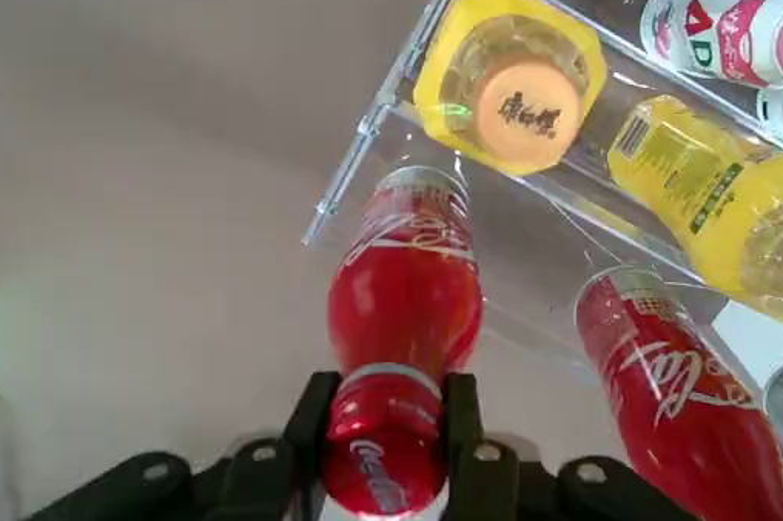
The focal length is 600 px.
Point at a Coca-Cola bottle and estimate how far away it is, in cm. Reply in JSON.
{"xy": [404, 301], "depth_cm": 16.6}
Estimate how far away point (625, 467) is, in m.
0.102
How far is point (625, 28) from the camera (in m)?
0.438
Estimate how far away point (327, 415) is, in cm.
13.1
